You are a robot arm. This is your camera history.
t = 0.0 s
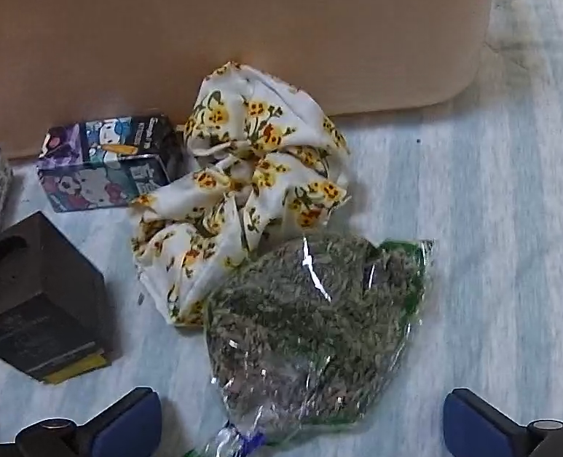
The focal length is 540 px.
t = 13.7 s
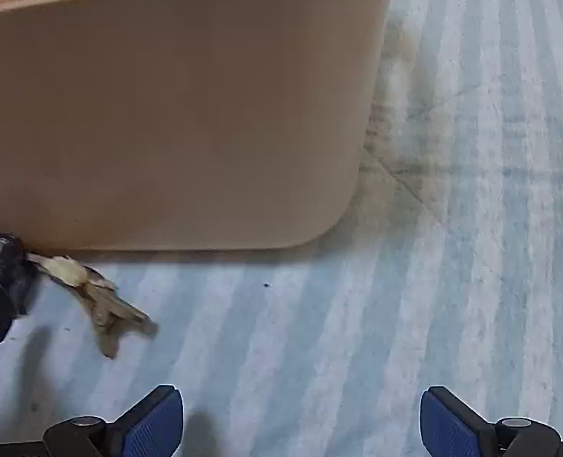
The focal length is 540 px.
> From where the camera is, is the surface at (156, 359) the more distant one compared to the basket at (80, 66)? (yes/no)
Yes
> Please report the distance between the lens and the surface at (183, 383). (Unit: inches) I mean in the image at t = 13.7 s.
About 7 inches
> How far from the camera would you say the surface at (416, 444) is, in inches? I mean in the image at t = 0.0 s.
About 6 inches
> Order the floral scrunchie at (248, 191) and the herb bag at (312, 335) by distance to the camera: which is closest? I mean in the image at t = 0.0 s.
The herb bag
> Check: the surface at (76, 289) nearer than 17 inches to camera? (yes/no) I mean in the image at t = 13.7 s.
Yes
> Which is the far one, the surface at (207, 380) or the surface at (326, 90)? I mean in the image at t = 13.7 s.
The surface at (207, 380)
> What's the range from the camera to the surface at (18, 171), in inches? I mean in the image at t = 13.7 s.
About 7 inches
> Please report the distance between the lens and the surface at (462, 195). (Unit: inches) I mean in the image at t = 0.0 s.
About 8 inches
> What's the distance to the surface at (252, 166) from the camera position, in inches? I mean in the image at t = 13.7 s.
About 7 inches
